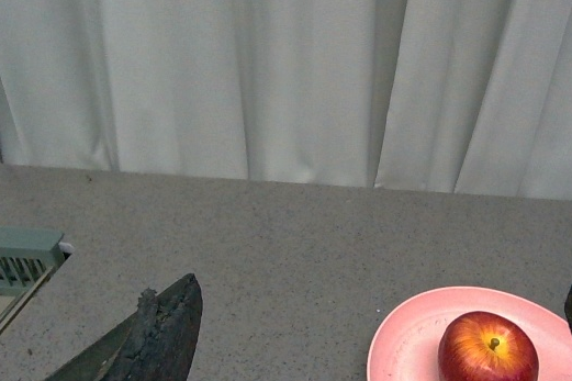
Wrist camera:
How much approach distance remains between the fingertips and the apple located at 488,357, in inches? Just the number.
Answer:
6.2
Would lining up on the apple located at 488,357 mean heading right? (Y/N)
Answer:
Y
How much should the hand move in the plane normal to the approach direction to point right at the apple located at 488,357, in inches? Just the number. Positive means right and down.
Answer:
4.1, 7.9
